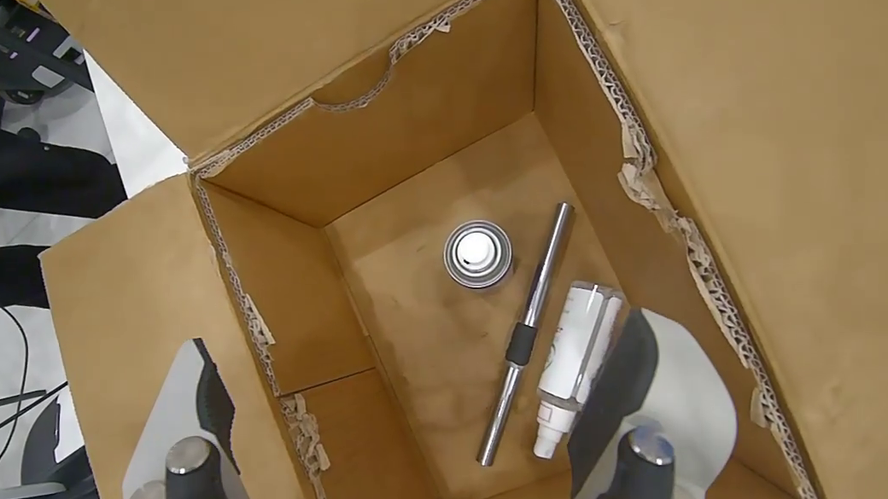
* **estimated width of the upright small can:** 4.4 centimetres.
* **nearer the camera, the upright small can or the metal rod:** The upright small can.
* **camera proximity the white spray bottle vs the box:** The box.
